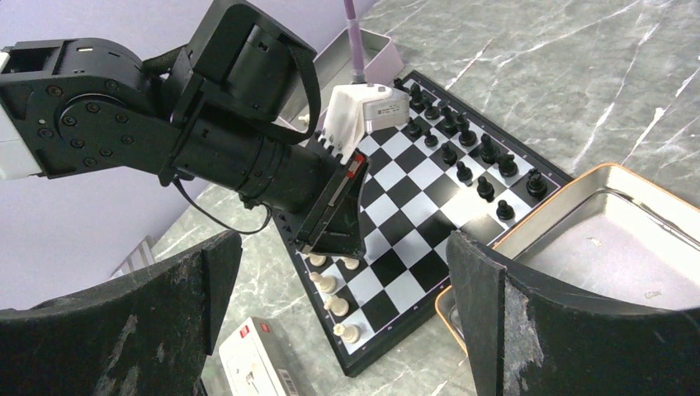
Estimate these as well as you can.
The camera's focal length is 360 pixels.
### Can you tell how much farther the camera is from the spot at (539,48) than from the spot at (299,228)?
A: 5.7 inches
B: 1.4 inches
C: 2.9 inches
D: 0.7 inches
A

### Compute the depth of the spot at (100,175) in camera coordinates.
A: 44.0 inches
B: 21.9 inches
B

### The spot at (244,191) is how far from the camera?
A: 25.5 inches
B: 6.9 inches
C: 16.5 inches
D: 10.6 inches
D

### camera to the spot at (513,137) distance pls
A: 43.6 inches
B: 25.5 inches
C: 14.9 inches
C

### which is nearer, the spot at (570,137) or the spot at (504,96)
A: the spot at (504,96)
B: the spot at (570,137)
B

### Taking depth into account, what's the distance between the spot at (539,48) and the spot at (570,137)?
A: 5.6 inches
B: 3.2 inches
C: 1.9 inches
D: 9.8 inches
A

